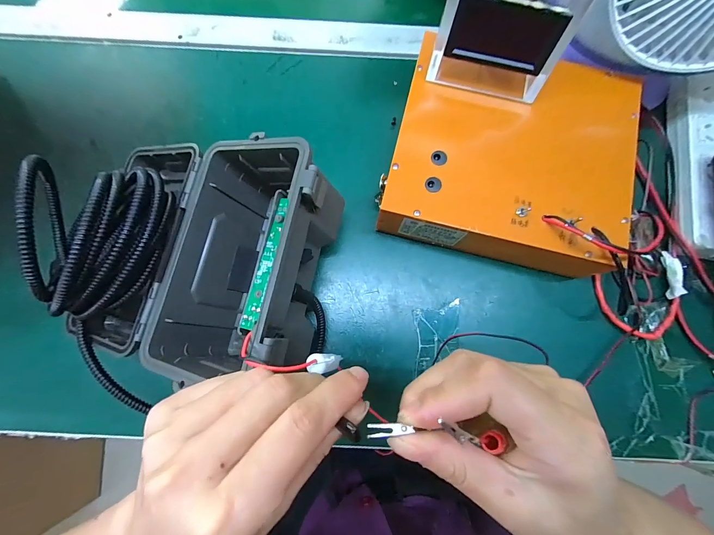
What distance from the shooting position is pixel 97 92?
346 millimetres

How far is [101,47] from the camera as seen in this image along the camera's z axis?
35.0 cm

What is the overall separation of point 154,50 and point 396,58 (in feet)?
0.89

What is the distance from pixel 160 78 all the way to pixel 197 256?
244 mm

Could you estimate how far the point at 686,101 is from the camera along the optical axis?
0.32 metres

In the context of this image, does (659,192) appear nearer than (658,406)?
No

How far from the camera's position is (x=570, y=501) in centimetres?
11.5

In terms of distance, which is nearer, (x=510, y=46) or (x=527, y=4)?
(x=527, y=4)

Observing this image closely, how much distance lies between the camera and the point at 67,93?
34.3cm

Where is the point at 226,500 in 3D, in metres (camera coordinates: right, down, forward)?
(-0.043, 0.077, 0.103)

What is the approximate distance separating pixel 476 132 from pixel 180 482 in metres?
0.30

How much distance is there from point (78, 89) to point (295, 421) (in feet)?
1.46

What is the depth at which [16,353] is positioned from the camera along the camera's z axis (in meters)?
0.30

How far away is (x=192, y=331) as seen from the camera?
25.2cm

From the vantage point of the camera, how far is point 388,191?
0.26 m

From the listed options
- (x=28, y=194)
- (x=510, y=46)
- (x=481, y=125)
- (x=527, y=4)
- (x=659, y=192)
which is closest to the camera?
(x=28, y=194)

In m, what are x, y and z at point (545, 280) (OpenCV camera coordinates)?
(0.184, 0.013, 0.305)

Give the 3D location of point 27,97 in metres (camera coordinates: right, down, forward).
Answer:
(-0.355, -0.183, 0.335)

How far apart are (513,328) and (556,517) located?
0.20 metres

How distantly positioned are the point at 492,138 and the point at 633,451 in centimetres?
30.0

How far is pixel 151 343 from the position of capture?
220 millimetres

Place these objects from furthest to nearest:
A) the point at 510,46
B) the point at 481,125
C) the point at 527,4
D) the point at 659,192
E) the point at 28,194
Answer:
the point at 659,192, the point at 481,125, the point at 510,46, the point at 527,4, the point at 28,194
